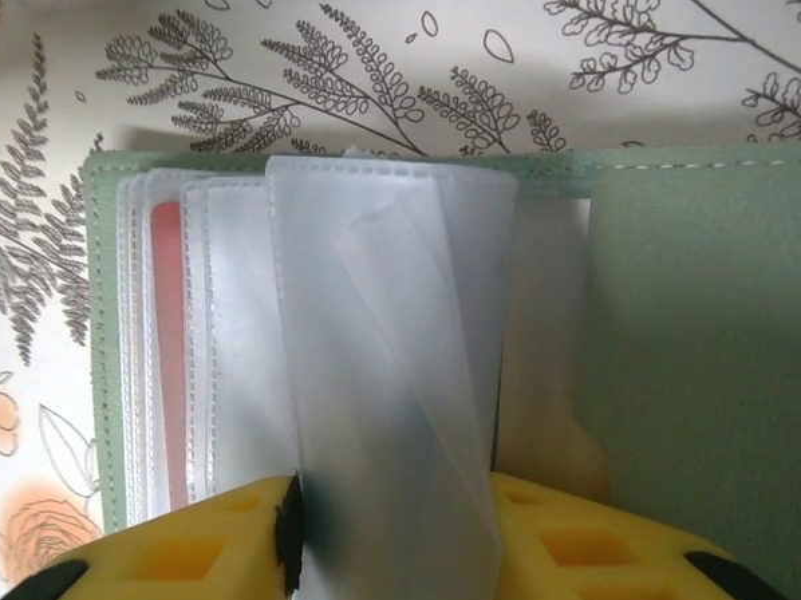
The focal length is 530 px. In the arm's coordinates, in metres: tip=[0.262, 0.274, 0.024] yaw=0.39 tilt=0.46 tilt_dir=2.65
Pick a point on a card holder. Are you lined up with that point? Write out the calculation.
Card holder: at (695, 326)
Spot straight below the gripper: (382, 497)
Offset right in the image ≈ 0.050 m
Offset up in the image ≈ 0.030 m
Image right, in the arm's axes = (cos(yaw), sin(yaw)) = (cos(0.39), sin(0.39)) = (0.925, 0.380)
Image up, in the arm's axes = (-sin(yaw), cos(yaw)) = (-0.380, 0.925)
Move = offset right * image right + offset up * image up = 0.050 * (0.925, 0.380) + 0.030 * (-0.380, 0.925) = (0.035, 0.047) m
Target = tip + move = (0.262, 0.274) + (0.035, 0.047) = (0.297, 0.321) m
Distance to move = sqrt(0.035^2 + 0.047^2) = 0.059 m
Lined up (within 0.02 m)? 0.059 >= 0.02, so no
